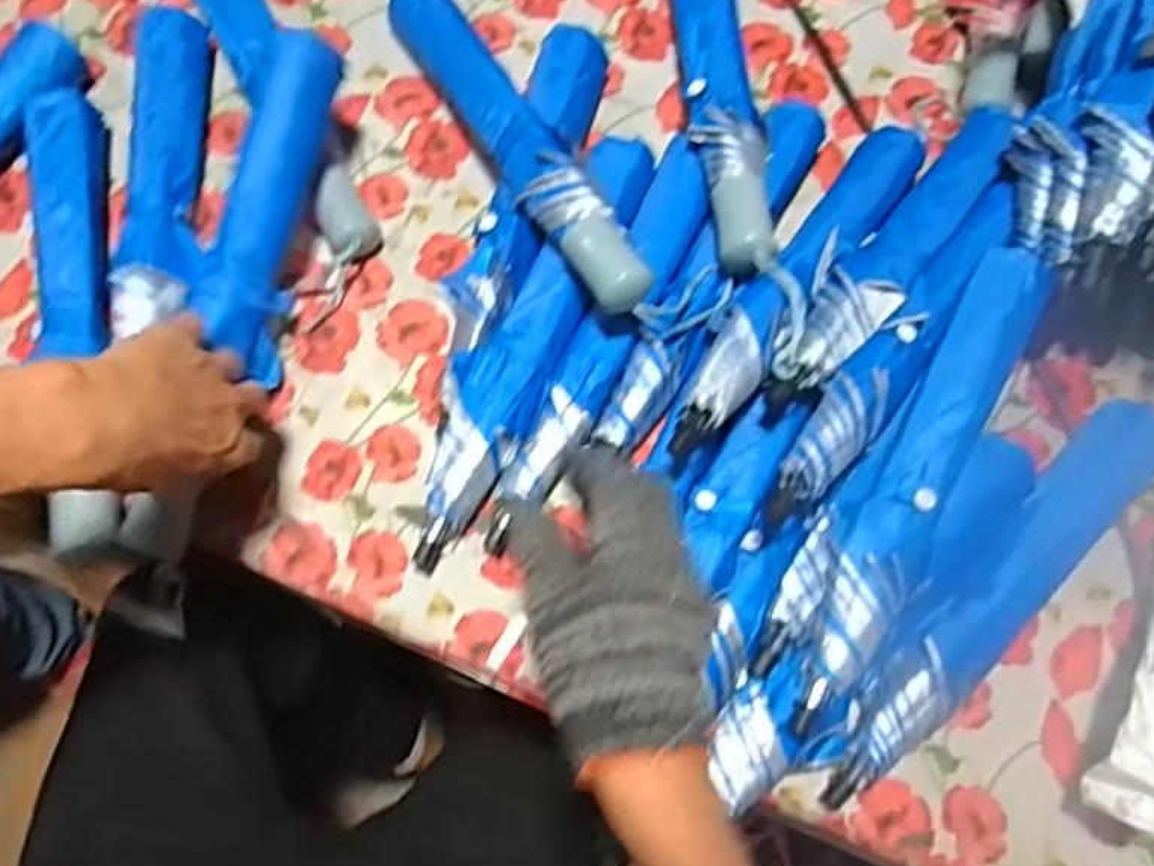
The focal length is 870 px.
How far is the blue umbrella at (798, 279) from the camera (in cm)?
58.5
